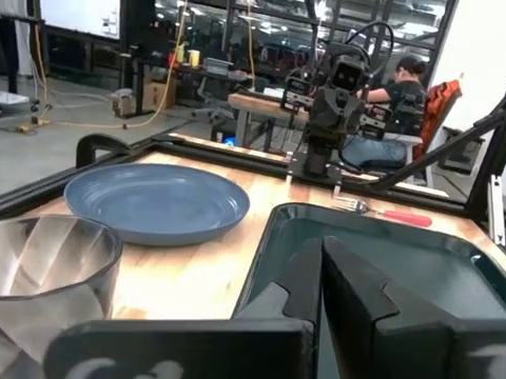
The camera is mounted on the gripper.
[request] Question for the scene: gripper goes 130 millimeters ahead in its facing direction — is the dark translucent cup still beyond it? (yes/no)
[reply] No.
[request] You're trying to reach the dark translucent cup. Move left or right?
[reply] My answer: left.
[request] How far vertically does the dark translucent cup sit from the gripper's forward line, in the gripper's own frame? Report lengths in mm.
[reply] That's 67 millimeters down, gripper frame.
